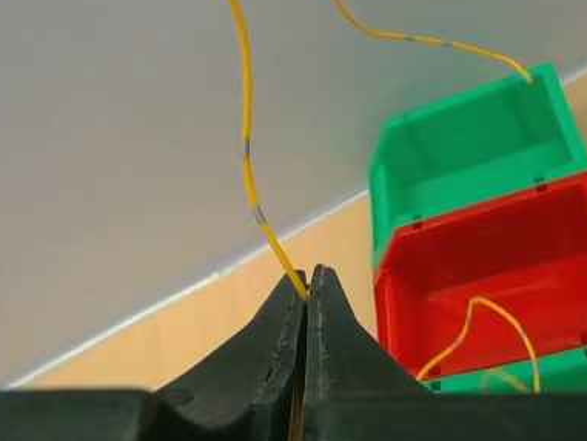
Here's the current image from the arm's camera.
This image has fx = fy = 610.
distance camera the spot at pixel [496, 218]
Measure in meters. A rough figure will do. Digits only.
0.41
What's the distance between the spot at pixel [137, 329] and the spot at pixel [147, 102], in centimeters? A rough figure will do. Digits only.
25
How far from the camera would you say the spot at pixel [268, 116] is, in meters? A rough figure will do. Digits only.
0.53
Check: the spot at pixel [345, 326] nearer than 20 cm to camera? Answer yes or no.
Yes
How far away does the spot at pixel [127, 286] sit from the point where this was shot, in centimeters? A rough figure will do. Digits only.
62
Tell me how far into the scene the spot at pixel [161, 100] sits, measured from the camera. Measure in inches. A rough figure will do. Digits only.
20
